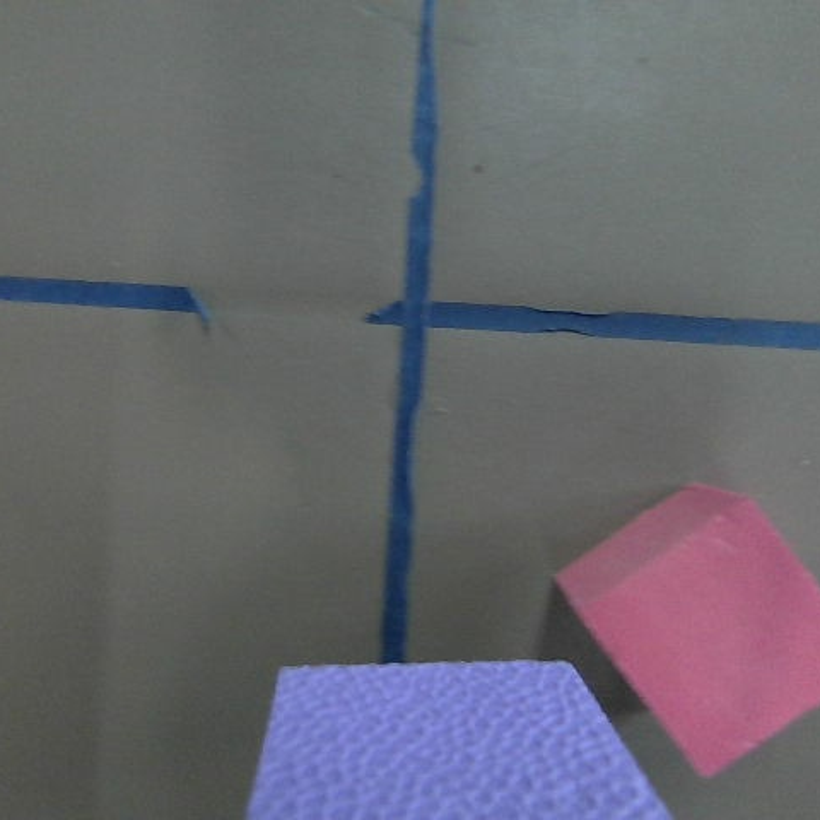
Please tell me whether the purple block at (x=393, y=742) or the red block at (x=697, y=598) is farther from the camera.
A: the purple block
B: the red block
B

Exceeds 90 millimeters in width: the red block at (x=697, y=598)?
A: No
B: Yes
A

